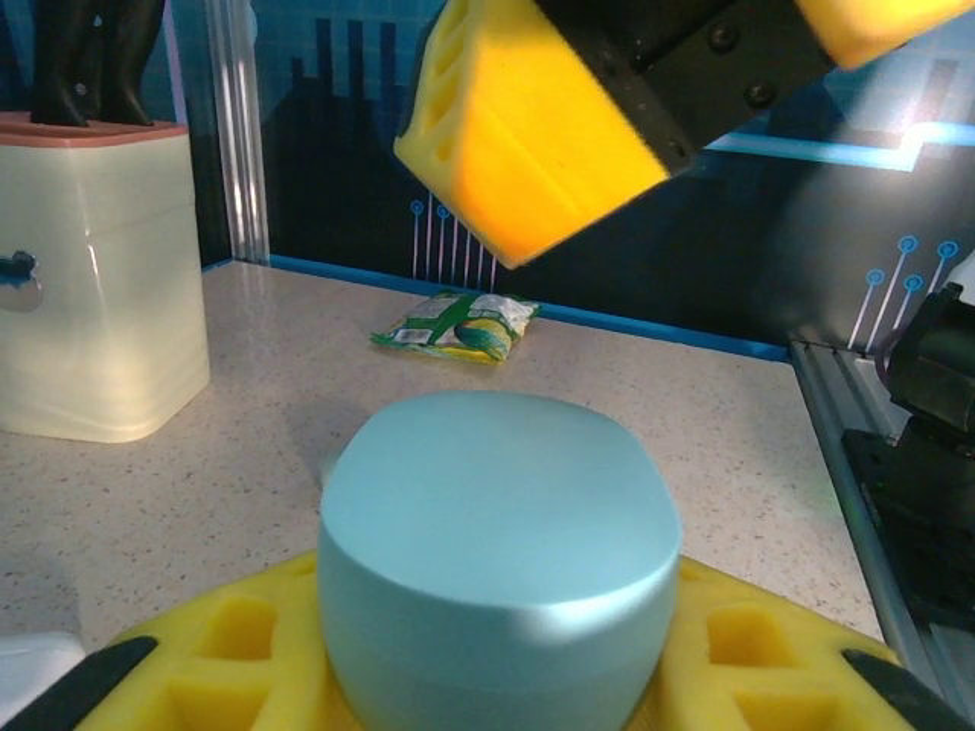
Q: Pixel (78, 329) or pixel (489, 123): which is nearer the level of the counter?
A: pixel (78, 329)
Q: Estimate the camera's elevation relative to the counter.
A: 25cm
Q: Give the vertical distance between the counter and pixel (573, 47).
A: 25cm
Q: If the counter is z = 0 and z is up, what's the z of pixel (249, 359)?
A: 0cm
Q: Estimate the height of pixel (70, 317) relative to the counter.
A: 10cm
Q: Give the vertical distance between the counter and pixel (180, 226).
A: 14cm
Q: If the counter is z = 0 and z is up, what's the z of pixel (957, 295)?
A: 16cm
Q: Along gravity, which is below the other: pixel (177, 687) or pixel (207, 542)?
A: pixel (207, 542)
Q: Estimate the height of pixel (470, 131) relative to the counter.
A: 24cm
